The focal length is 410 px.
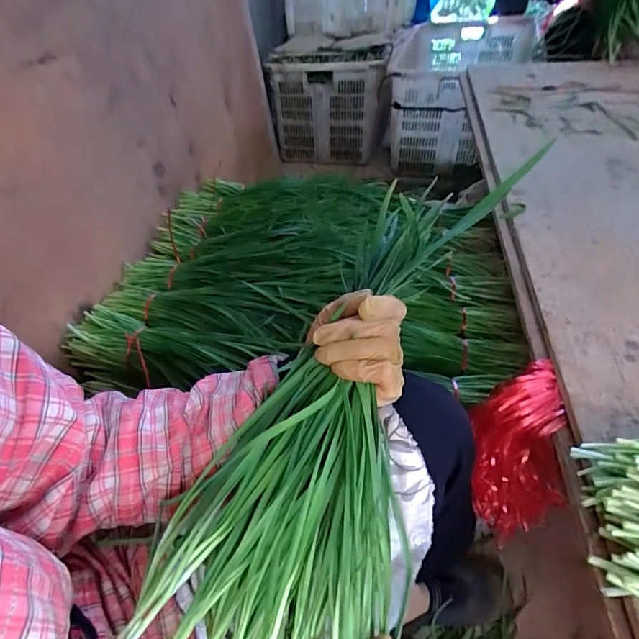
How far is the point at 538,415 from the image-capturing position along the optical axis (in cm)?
44.7

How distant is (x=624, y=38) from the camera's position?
1306 mm

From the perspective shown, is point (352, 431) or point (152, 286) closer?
point (352, 431)

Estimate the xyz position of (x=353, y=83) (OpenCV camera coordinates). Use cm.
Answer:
(10.3, -79.5, 155.0)

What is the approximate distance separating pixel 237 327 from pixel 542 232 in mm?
472

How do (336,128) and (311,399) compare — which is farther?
(336,128)

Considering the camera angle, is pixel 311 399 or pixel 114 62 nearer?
pixel 311 399

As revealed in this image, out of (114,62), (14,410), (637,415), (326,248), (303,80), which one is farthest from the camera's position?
(303,80)

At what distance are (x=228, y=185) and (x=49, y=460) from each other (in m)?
0.927

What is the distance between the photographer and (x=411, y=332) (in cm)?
70.0

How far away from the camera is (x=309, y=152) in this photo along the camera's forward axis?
5.940 feet

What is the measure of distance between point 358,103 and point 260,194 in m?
0.830

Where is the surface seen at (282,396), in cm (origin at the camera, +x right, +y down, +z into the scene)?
(-2.9, 5.9, 30.3)

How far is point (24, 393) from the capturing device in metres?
0.251

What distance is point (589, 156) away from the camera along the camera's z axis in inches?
32.69

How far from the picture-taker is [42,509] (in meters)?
0.253

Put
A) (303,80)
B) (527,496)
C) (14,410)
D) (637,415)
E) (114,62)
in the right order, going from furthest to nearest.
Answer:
(303,80)
(114,62)
(527,496)
(637,415)
(14,410)

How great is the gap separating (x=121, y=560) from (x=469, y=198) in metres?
1.318

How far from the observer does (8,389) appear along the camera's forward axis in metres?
0.242

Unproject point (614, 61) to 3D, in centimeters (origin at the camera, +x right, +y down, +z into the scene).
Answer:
(73.8, -64.4, 123.3)

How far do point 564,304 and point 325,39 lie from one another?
1.489 metres

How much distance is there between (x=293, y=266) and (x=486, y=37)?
65.17 inches

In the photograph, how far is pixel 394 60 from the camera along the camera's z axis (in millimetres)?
1584
